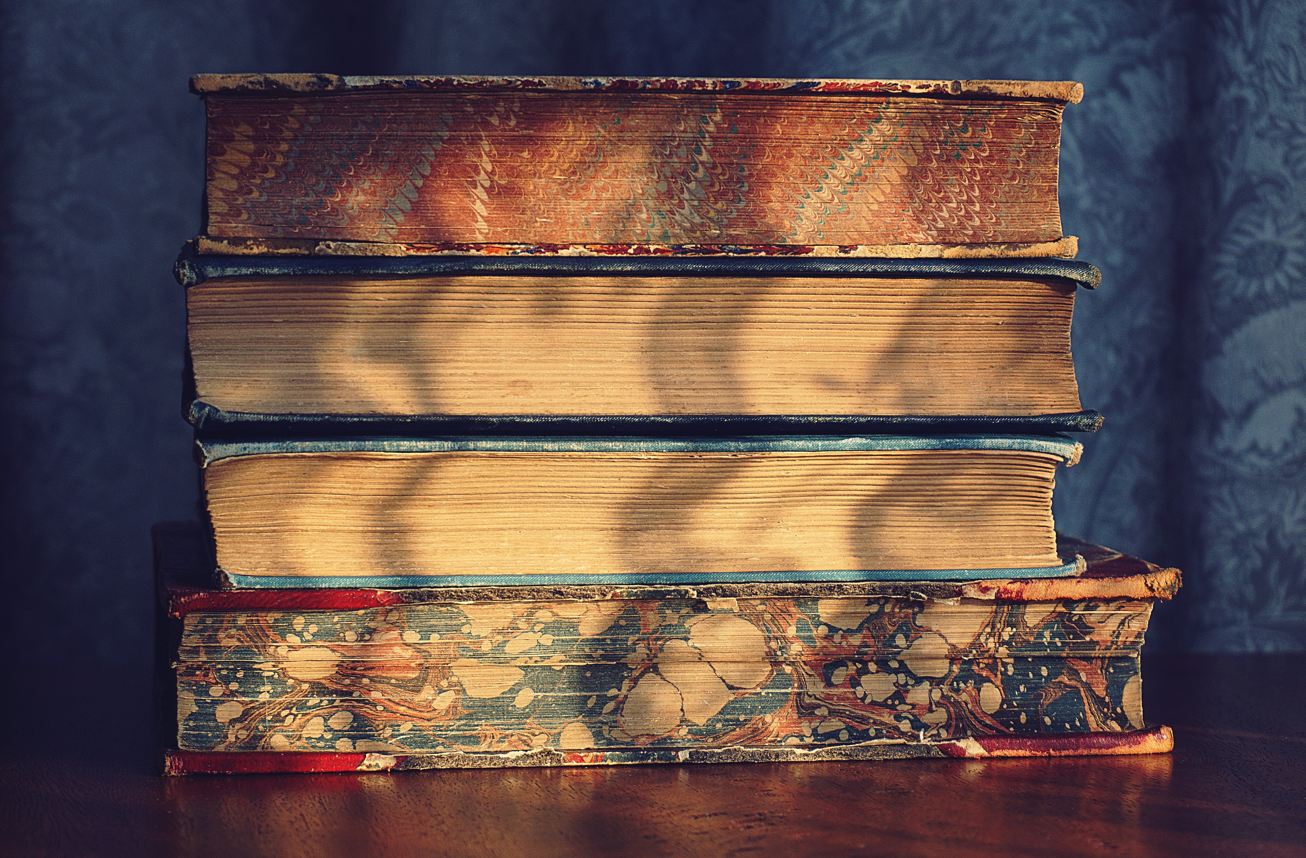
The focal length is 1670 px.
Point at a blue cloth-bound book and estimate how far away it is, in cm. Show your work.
Position in the image: (633, 346)
Opposite edges: (189, 346), (1064, 346)
Apparent size = 1064 - 189 = 875 px
Actual size ~ 19.5 cm
Distance from the camera = focal length * actual size / apparent size = 1670 * 19.5 / 875 = 37.2 cm
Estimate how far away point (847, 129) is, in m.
0.380
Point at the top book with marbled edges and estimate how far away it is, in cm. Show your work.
Position in the image: (628, 166)
Opposite edges: (210, 166), (1053, 166)
Apparent size = 1053 - 210 = 843 px
Actual size ~ 18.9 cm
Distance from the camera = focal length * actual size / apparent size = 1670 * 18.9 / 843 = 37.4 cm
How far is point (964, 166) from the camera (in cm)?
38.2
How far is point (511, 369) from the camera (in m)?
0.372
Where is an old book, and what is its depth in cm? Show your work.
Position in the image: (648, 673)
Opposite edges: (162, 673), (1134, 665)
Apparent size = sqrt((1134 - 162)**2 + (673 - 665)**2) = 972 px
Actual size ~ 21.6 cm
Distance from the camera = focal length * actual size / apparent size = 1670 * 21.6 / 972 = 37.1 cm
